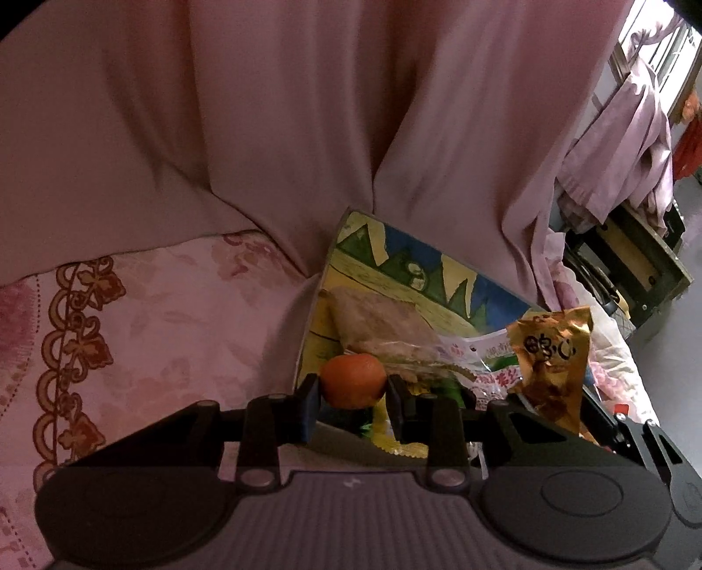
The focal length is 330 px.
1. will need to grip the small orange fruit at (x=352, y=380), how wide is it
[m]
About 0.028 meters, judging by the image.
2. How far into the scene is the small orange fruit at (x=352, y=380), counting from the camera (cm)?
13.3 centimeters.
